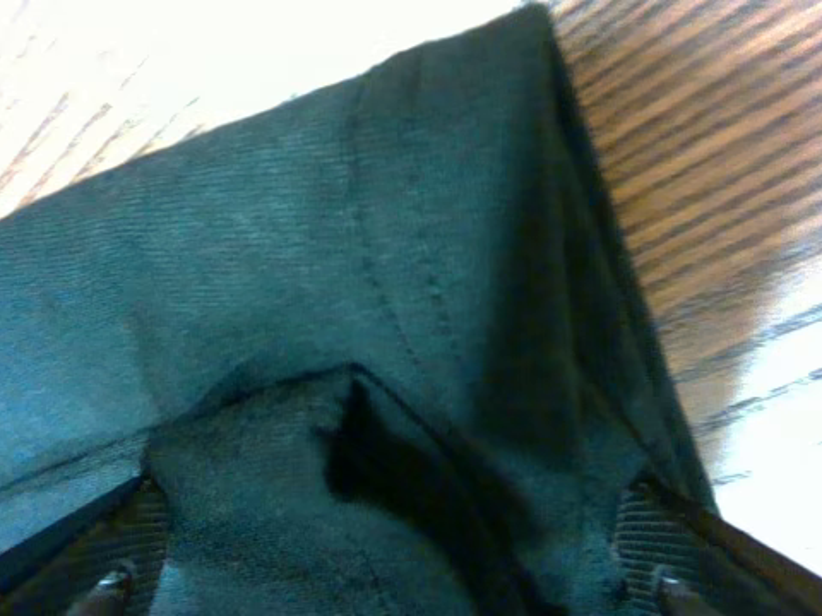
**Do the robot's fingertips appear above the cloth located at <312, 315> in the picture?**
No.

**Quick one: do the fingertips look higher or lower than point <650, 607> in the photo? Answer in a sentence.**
In the photo, the fingertips appear higher than point <650, 607>.

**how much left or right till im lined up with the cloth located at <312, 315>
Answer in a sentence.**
The left/right gap between the gripper fingers and the cloth located at <312, 315> measures 1.1 cm left.

